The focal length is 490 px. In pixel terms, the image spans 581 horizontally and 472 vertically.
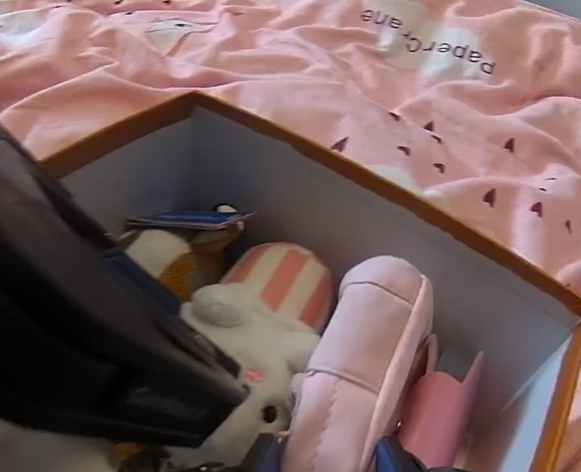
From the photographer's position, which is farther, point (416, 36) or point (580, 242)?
point (416, 36)

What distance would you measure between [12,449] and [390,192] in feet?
0.691

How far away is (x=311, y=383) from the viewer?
16.7 centimetres

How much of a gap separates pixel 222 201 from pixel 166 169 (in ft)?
0.117

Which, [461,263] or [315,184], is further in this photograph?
[315,184]

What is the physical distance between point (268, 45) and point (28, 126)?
0.875 ft

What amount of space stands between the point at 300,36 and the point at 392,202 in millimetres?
363

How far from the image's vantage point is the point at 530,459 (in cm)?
14.0

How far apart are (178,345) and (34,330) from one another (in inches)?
1.62

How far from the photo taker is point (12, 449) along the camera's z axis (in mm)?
194

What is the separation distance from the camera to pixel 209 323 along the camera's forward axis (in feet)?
0.669

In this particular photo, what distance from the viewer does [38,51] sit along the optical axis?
1.199 ft

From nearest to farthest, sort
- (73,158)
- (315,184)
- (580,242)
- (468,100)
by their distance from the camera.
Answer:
(73,158)
(315,184)
(580,242)
(468,100)

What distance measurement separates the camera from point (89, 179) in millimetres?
217

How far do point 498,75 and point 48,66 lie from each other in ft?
1.517

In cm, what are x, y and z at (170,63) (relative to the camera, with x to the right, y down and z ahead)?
(-10.7, -15.7, 42.3)

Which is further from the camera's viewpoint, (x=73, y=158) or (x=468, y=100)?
(x=468, y=100)

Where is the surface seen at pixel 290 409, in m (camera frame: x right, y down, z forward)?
(0.000, 0.067, 0.185)

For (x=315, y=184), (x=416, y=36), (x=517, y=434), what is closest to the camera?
(x=517, y=434)

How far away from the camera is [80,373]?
0.064 m

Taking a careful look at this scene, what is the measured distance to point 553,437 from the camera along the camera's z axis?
0.433 ft

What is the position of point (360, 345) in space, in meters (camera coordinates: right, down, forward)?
(0.025, 0.039, 0.176)

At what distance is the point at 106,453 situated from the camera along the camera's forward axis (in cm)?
19.2
